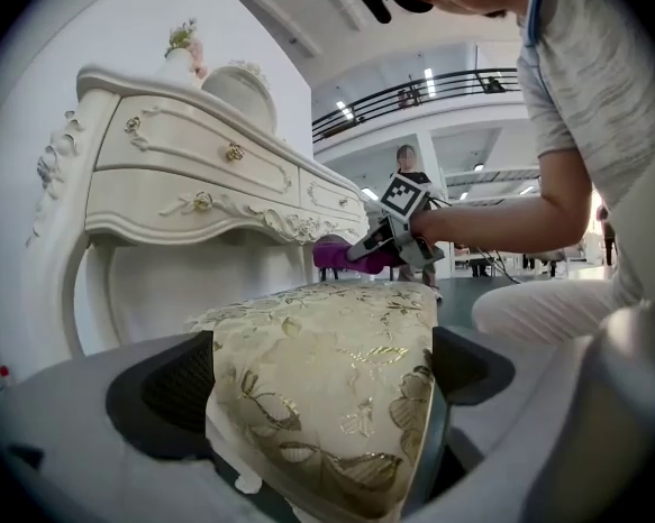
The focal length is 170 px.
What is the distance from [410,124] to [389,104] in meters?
0.79

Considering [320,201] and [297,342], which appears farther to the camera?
[320,201]

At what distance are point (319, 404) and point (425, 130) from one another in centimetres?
337.0

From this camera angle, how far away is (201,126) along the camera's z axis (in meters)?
0.18

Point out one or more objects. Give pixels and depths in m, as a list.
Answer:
- cloth (336, 254): 0.358 m

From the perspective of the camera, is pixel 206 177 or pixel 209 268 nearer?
pixel 206 177

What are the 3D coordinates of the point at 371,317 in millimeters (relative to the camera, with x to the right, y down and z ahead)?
(39, 51, 148)

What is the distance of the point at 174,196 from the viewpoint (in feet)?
0.55

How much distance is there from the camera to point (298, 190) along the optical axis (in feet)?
1.37

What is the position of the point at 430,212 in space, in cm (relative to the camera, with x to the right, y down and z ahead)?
(17.7, -8.2, 25.7)

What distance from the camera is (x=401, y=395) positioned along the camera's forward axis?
0.213ft

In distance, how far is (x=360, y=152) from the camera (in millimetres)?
2841

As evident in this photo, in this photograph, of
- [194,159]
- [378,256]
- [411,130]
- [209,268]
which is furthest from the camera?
[411,130]

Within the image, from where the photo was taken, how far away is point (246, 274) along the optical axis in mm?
736

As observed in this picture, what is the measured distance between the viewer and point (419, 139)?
2161mm

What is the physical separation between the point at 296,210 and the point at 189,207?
0.25 metres

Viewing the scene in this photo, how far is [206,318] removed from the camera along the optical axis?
0.406 feet

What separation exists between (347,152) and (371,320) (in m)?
3.49
